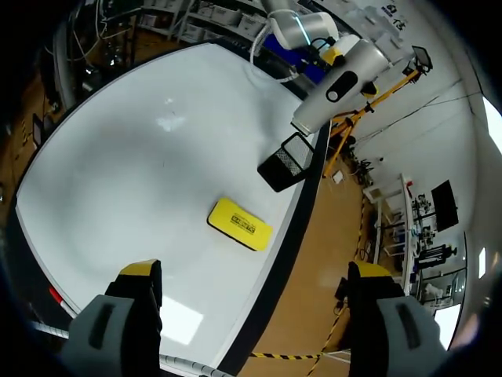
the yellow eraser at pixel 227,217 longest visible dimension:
0.11 m
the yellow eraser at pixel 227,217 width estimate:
0.05 m
